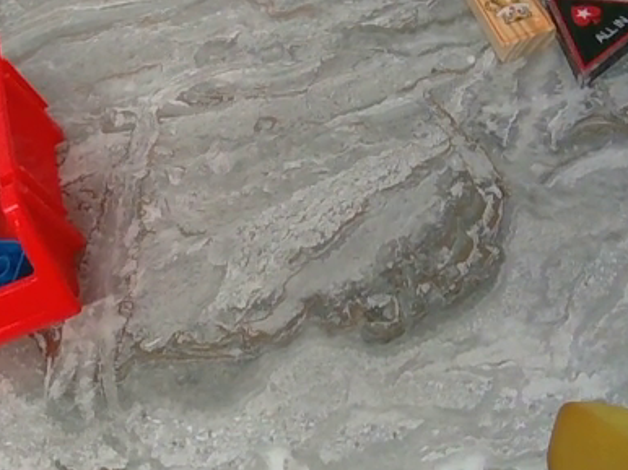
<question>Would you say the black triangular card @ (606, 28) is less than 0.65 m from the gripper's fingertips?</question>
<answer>yes</answer>
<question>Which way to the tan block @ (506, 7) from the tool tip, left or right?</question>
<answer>The answer is right.</answer>
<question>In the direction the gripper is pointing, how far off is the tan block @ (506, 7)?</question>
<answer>Something like 0.298 m.</answer>
